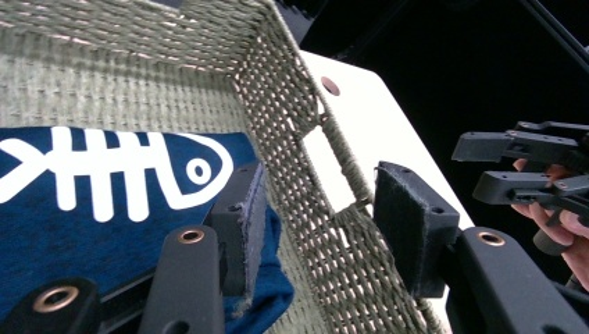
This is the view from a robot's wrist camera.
Checking: how far is the spot at pixel x=134, y=53 from my camera right now?
About 0.318 m from the camera.
Pick the farther one: the spot at pixel x=232, y=117 or the spot at pixel x=523, y=32.
The spot at pixel x=523, y=32 is farther.
So how far is the spot at pixel x=232, y=117 from the spot at pixel x=282, y=109?
My estimate is 0.074 m.
What distance separates the spot at pixel x=54, y=135 from the spot at pixel x=523, y=32?
About 1.674 m.
Estimate the camera's range to the spot at pixel x=282, y=109.
I'd estimate 0.321 m.
Out of the spot at pixel x=54, y=135 and the spot at pixel x=209, y=93, which one is the farther away?
I'd go with the spot at pixel x=209, y=93.
Along the viewing direction, how far away is the spot at pixel x=506, y=48?
The depth is 1.327 m.
